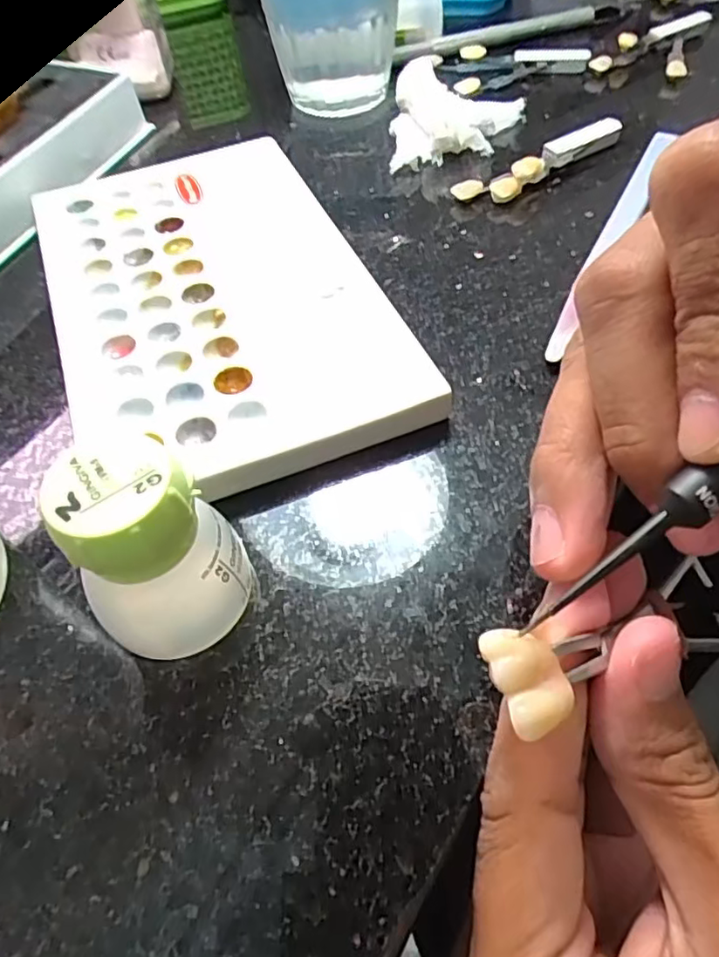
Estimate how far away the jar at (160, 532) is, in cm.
11.9
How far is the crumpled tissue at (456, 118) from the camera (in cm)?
24.1
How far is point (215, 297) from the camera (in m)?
0.183
